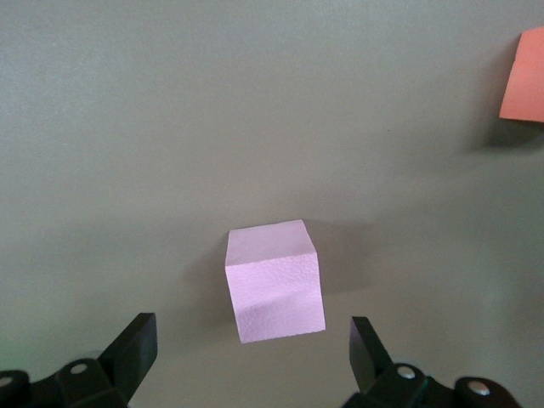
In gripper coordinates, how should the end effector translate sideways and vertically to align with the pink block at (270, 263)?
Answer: 0.8 centimeters to the right, 2.4 centimeters up
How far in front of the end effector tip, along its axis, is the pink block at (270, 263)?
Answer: around 4.2 centimeters
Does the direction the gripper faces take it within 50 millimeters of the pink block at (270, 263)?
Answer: yes
